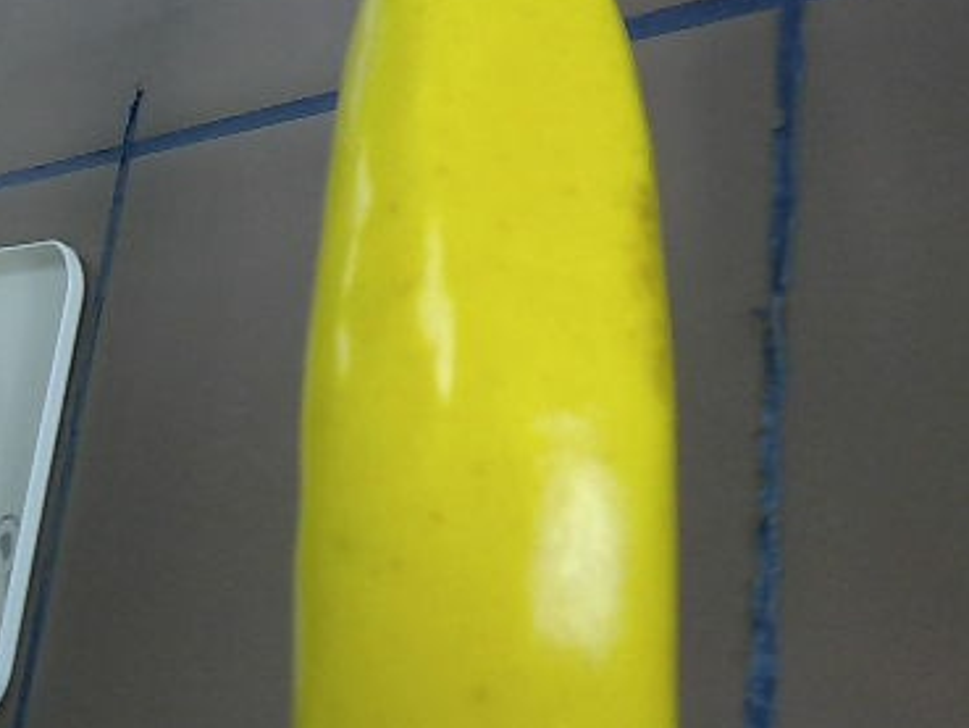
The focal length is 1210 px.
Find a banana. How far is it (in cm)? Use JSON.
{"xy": [484, 574], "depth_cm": 10.6}
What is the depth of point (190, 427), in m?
0.581
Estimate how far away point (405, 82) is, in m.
0.136
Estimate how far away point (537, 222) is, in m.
0.122
